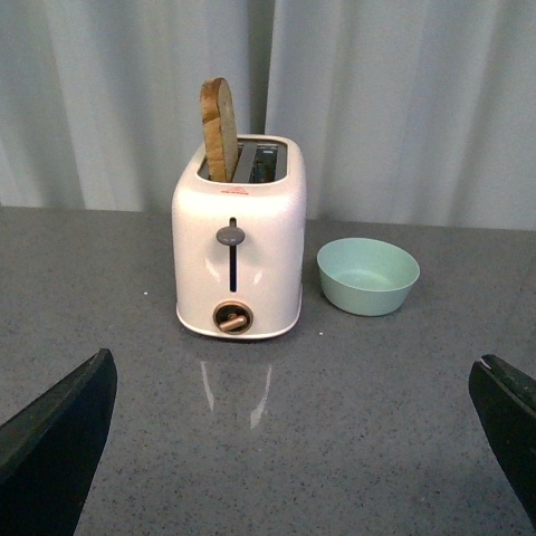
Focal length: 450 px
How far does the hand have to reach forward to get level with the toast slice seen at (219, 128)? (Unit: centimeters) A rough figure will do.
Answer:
About 36 centimeters.
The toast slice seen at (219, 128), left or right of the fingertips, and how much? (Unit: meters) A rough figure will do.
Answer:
0.04 meters left or so.
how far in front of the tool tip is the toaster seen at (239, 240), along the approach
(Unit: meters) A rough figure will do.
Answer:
Approx. 0.26 meters.
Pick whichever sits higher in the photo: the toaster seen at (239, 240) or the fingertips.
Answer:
The toaster seen at (239, 240) is higher in the photo.
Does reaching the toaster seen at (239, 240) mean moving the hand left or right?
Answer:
left
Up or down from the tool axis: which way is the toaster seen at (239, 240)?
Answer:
The gripper should go down.
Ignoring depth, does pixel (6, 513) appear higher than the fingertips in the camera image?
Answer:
No.
